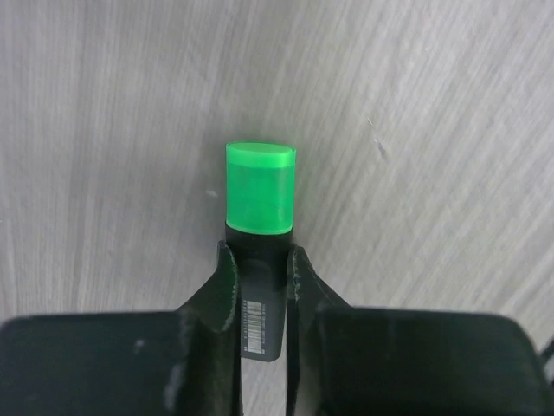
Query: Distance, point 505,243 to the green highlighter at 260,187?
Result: Approx. 4.2 inches
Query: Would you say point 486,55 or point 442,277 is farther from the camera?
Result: Point 442,277
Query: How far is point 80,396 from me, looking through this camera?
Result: Approx. 1.1 inches
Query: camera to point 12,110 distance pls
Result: Approx. 5.3 inches
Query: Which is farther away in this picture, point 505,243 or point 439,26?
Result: Point 505,243
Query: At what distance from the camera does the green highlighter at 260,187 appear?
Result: Approx. 4.6 inches
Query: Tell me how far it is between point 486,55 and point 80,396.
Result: Approx. 5.6 inches
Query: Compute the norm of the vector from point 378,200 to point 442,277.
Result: Approx. 1.9 inches
